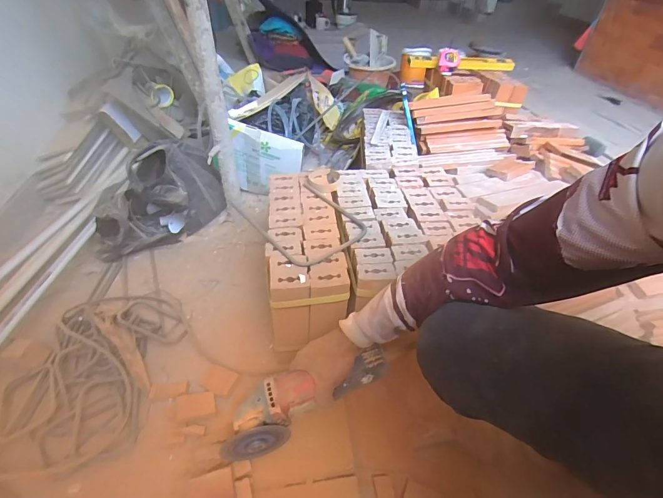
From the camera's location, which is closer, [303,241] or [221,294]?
[303,241]

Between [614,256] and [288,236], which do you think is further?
[288,236]

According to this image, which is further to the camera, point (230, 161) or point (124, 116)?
point (124, 116)

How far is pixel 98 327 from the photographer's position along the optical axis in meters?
0.638

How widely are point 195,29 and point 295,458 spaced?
2.691ft

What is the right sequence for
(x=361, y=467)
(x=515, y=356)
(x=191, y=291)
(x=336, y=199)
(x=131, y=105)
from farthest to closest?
(x=131, y=105), (x=191, y=291), (x=336, y=199), (x=361, y=467), (x=515, y=356)

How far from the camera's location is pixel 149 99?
44.66 inches

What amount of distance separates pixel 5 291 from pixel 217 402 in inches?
21.41

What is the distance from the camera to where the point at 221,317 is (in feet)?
2.513

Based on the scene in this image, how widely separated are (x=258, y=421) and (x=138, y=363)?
0.287 metres

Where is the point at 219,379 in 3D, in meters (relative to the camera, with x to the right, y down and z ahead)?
(-0.208, 0.241, 0.650)

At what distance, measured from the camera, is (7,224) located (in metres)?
0.854

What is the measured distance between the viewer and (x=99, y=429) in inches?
23.00

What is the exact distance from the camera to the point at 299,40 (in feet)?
6.575

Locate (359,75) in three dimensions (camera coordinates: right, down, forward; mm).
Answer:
(131, -815, 1648)

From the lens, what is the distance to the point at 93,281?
82.9 centimetres

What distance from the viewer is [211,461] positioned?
54.6cm

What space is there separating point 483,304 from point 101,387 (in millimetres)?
643

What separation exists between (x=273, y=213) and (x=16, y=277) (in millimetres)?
610

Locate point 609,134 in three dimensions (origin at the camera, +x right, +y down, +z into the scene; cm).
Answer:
(135.8, -56.0, 171.3)

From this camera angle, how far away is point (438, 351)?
410mm

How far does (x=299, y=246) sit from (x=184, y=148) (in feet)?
1.653

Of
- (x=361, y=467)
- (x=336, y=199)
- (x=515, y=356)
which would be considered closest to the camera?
(x=515, y=356)
